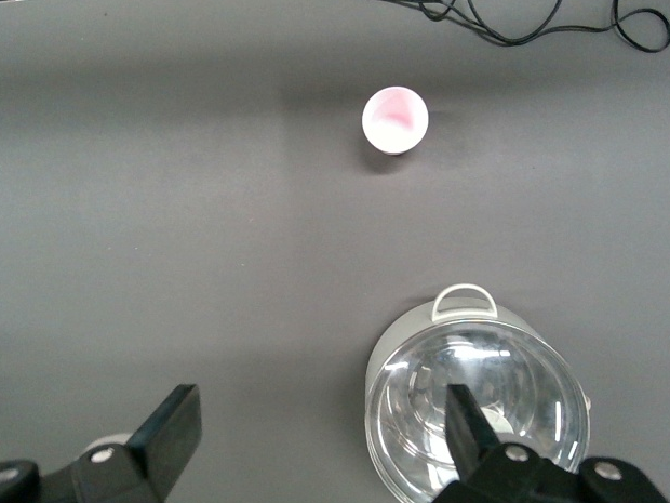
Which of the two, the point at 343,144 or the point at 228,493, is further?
the point at 228,493

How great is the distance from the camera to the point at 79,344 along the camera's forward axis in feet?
2.091

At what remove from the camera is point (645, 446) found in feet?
1.825

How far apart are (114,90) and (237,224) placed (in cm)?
26.8

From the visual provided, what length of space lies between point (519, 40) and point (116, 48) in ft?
1.853

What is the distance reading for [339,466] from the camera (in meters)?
0.605

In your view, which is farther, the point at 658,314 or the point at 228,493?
the point at 228,493

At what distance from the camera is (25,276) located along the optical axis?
0.641 meters

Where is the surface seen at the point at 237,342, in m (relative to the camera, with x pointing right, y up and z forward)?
(-0.142, -0.132, 0.610)

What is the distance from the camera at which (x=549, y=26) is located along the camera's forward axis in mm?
543

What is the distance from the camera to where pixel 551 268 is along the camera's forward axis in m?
0.557

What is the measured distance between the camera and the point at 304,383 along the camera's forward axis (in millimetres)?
603

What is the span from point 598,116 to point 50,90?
0.774 meters

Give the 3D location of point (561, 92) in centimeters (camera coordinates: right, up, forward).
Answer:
(30.0, 21.1, 54.4)

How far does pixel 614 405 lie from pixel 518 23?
530 mm

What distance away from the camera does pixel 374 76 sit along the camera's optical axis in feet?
1.868

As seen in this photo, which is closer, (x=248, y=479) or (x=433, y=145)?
(x=433, y=145)
